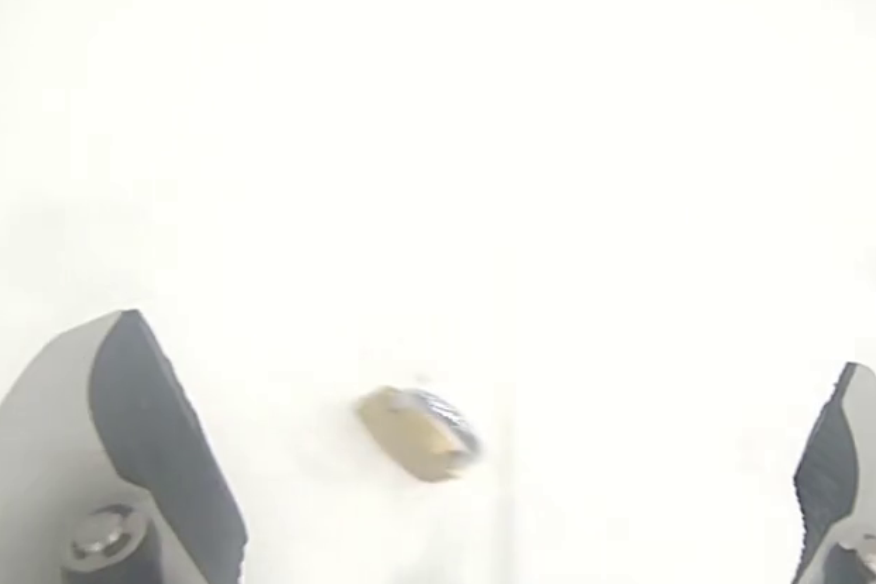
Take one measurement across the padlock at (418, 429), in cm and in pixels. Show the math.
Real span ≈ 4.5 cm
Edge pixels: (381, 387), (460, 476)
Apparent span = √((460 - 381)² + (476 - 387)²) = 119 px
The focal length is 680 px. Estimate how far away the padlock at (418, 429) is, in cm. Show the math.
Depth = focal length · real span / apparent span = 680 · 4.5 / 119 = 25.7 cm
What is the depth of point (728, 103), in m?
0.439
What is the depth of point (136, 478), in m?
0.084
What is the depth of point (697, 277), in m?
0.382
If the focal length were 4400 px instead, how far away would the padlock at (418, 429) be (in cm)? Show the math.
Depth = focal length · real span / apparent span = 4400 · 4.5 / 119 = 166.4 cm
